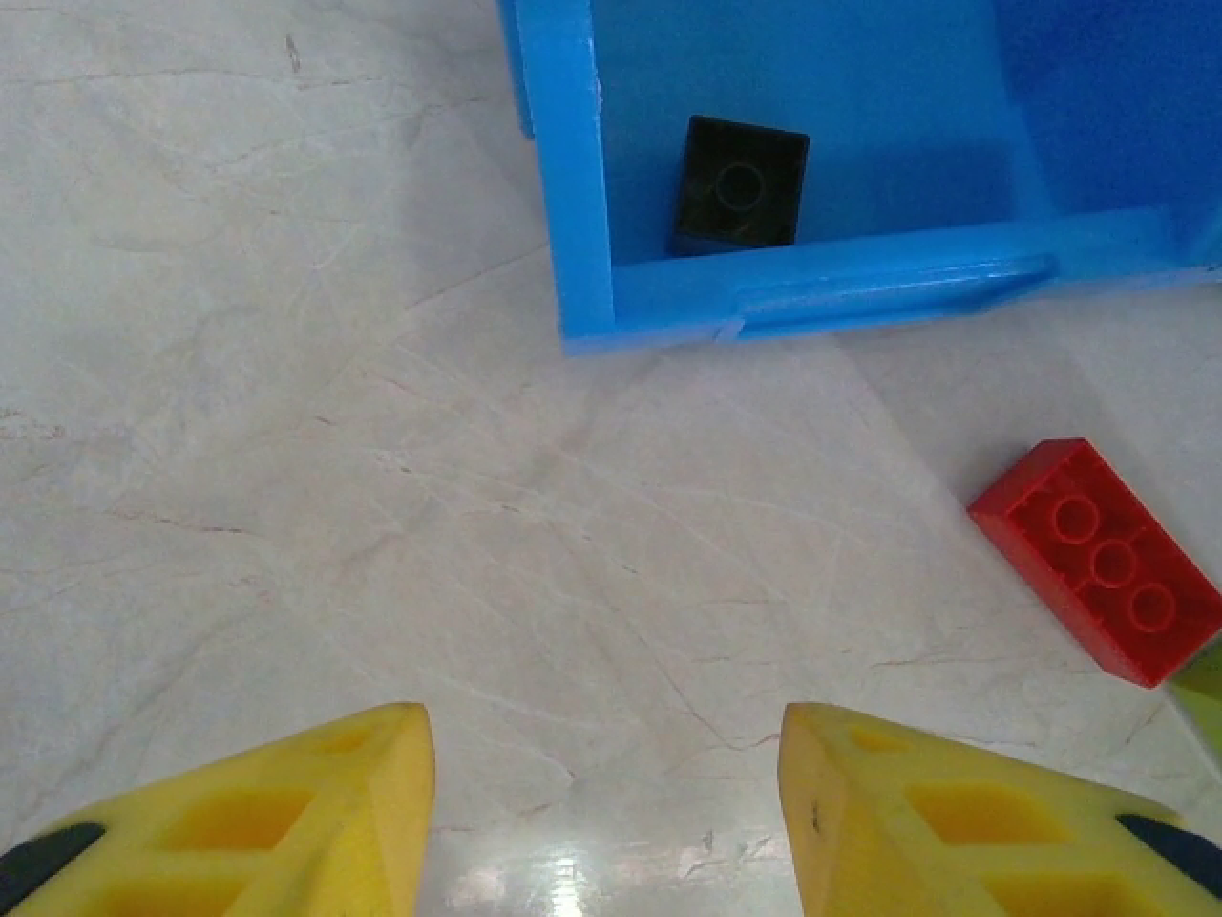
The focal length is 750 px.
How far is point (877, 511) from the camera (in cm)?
22.2
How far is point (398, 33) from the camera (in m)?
0.218
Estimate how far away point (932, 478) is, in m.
0.222
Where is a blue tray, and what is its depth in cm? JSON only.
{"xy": [1012, 148], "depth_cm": 21.9}
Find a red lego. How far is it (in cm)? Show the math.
Pixel: (1062, 516)
Endpoints: (1051, 606), (1153, 518)
Size in pixels = √((1153 − 1051)² + (606 − 518)²) = 135 px
True size ≈ 3.5 cm
Distance = focal length × true size / size in pixels = 750 × 3.5 / 135 = 19.4 cm
